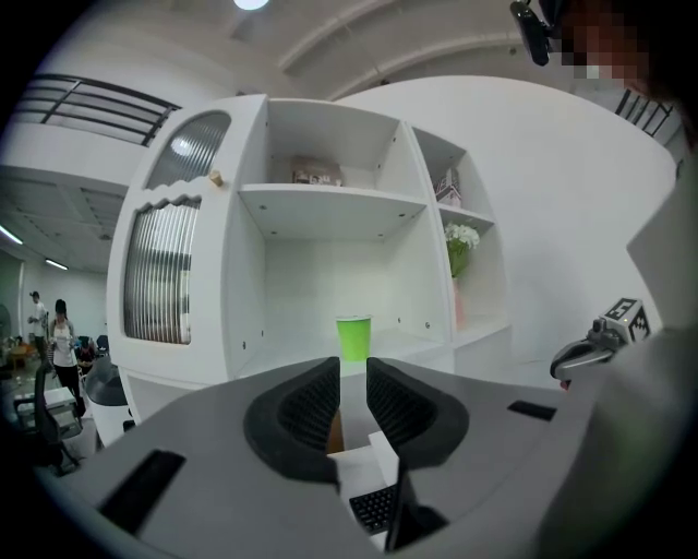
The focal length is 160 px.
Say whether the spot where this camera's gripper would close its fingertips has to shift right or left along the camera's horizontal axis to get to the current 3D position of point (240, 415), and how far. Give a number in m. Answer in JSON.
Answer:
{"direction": "left", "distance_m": 0.049}

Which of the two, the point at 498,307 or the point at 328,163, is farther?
the point at 328,163

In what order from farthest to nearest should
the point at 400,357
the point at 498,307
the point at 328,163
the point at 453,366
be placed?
the point at 453,366
the point at 328,163
the point at 498,307
the point at 400,357

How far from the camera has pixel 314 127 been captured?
0.387 m

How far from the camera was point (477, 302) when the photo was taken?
489mm

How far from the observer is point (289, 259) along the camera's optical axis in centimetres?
47.8

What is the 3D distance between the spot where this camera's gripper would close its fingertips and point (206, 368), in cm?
24.0

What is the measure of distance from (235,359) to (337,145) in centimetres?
64.1

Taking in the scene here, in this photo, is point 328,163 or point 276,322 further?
point 328,163

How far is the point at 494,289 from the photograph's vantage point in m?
0.423

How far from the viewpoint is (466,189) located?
1.604 feet

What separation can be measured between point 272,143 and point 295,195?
34.2 cm

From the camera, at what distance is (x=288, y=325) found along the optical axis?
0.452 metres

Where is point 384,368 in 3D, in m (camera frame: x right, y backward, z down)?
(0.020, -0.089, 0.054)

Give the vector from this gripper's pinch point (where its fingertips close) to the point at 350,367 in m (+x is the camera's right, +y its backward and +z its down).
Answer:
(-0.007, -0.146, 0.098)

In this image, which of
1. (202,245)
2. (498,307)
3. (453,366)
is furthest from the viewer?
(453,366)

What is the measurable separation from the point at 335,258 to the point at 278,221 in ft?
0.680

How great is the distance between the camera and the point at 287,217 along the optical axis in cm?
35.5

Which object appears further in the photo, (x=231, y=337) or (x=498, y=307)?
(x=498, y=307)

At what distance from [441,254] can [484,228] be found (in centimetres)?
29.4

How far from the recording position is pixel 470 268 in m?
0.515

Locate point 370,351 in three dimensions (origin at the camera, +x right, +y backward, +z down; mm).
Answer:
(42, -318, 151)

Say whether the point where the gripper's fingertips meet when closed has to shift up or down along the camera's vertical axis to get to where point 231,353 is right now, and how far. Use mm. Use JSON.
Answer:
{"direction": "down", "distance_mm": 64}

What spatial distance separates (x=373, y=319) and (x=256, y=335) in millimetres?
340

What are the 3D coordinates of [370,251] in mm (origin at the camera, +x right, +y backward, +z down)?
(68, -544, -86)

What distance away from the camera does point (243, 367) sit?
0.774 ft

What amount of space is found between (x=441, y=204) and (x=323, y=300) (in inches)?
16.13
